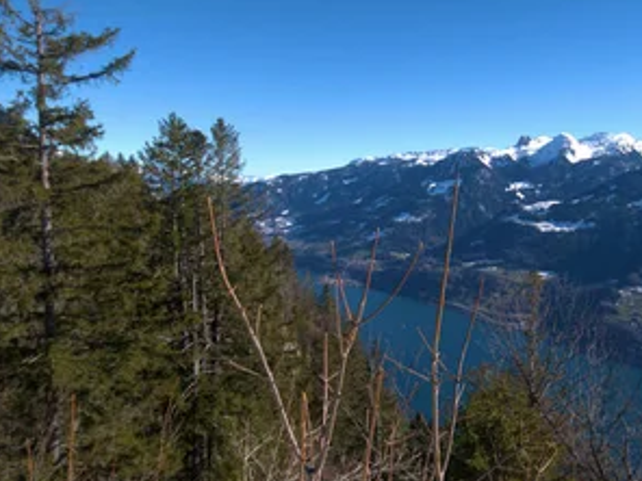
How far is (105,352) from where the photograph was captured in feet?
39.6

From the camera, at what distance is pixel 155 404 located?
1326 cm

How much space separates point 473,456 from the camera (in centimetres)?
1258

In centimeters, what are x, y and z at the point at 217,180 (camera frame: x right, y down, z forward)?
(-262, -158, 1480)

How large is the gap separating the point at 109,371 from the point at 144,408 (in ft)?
4.82

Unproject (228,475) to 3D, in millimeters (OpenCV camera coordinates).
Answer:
(-2140, 5750, 13617)

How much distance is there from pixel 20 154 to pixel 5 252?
183 centimetres

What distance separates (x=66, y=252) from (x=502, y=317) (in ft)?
31.6

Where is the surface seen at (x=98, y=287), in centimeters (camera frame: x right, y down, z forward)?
(-455, 98, 1206)

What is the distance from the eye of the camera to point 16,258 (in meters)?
11.0

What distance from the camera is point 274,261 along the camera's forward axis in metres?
16.8

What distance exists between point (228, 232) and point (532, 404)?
8.76 meters

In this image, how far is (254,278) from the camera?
15.5 metres

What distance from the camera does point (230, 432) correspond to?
12.9 m

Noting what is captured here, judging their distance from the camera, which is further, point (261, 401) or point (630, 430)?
point (261, 401)

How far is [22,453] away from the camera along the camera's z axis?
1166 centimetres

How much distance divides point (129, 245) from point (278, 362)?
15.6 ft

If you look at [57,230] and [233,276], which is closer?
[57,230]

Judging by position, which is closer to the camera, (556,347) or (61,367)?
(61,367)

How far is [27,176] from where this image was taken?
1094 centimetres

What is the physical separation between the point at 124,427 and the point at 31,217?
4.82 metres
